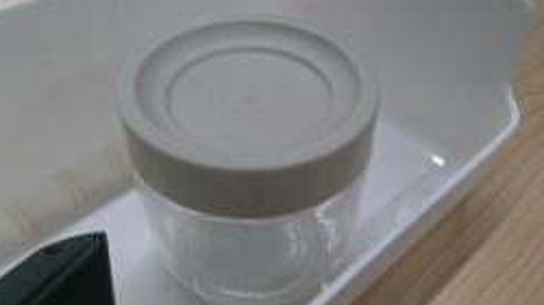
The breadth of the lid is about 6.9 centimeters.
